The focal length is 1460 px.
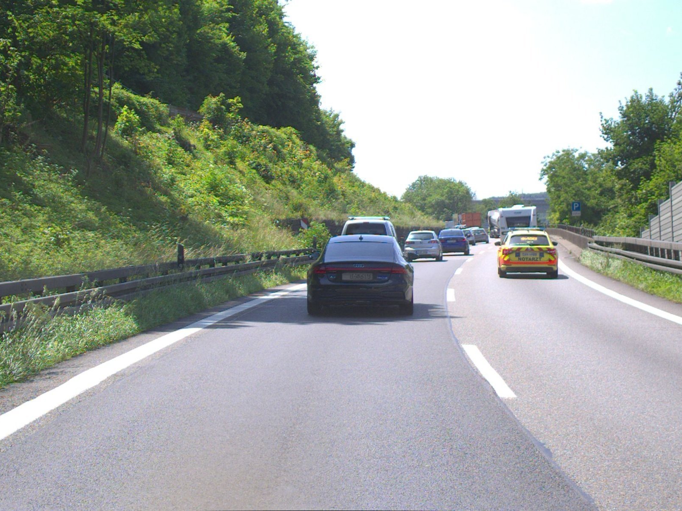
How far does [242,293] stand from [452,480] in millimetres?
22785

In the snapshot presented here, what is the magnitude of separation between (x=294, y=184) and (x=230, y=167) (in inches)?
284

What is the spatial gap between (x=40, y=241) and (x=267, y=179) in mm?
24619

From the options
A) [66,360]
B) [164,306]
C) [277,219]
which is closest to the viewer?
[66,360]

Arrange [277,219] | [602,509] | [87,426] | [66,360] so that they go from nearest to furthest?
[602,509]
[87,426]
[66,360]
[277,219]

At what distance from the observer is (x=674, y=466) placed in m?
9.71

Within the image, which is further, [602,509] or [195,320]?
[195,320]

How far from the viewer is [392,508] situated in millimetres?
8110

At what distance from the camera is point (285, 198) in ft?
196

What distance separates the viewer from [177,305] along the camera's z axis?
23.9 m

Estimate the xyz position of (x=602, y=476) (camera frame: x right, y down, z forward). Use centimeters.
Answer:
(166, 139, 930)

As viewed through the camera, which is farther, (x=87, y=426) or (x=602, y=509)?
(x=87, y=426)

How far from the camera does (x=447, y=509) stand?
8104 millimetres

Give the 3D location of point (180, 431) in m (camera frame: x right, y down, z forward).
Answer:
(-1.22, 1.32, 11.02)

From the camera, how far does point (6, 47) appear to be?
4219 centimetres

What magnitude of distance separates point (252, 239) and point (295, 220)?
34.4 ft

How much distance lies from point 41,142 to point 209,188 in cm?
804

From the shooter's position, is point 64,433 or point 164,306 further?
point 164,306

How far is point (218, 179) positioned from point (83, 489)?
145ft

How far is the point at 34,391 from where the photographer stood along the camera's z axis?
13.5 metres

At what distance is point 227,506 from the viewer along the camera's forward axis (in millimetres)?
8106

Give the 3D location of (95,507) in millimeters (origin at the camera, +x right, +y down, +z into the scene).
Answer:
(-1333, 1364, 7920)

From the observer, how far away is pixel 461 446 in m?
10.5
